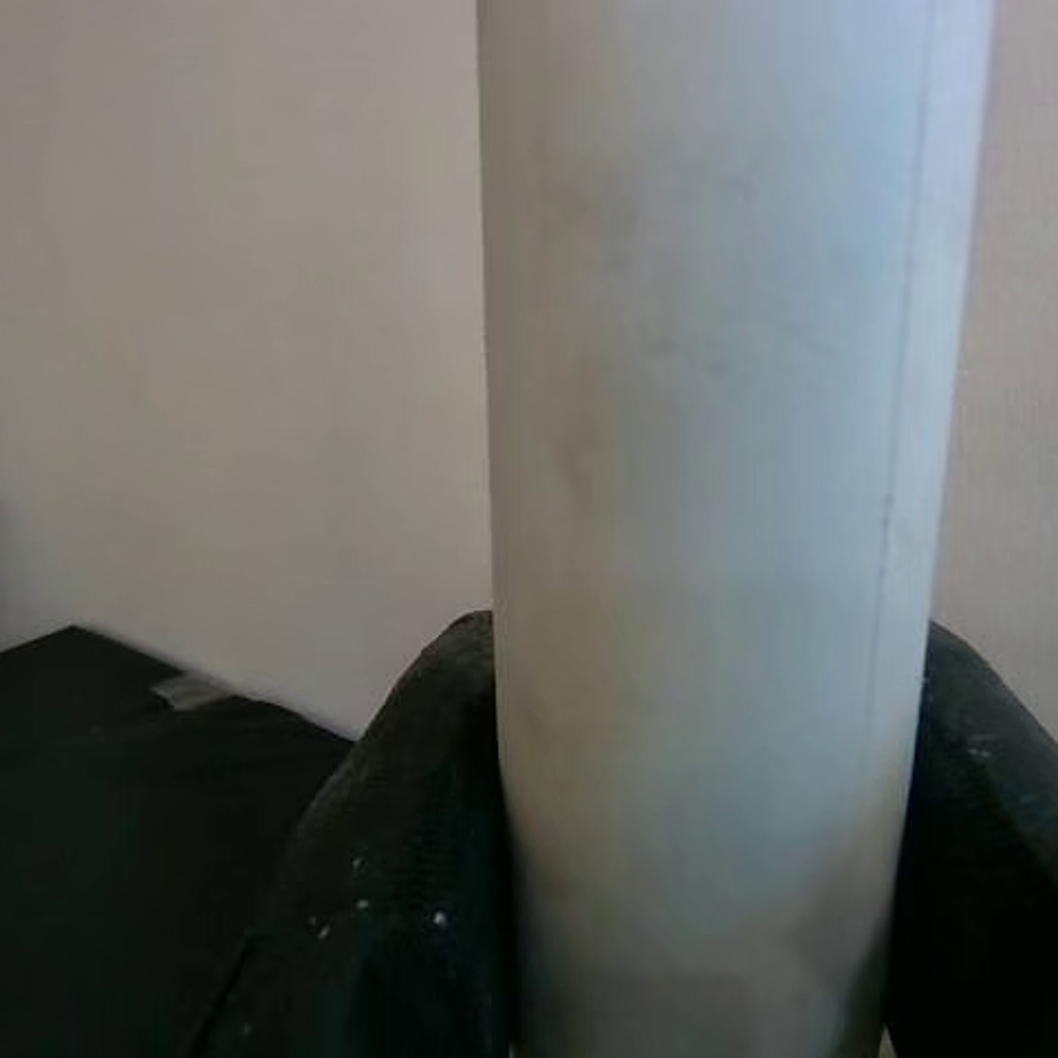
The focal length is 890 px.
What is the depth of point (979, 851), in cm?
6.1
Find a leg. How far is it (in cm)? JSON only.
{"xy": [708, 441], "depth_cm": 5.6}
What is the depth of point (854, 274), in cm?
5.6
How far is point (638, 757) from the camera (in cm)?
6.0
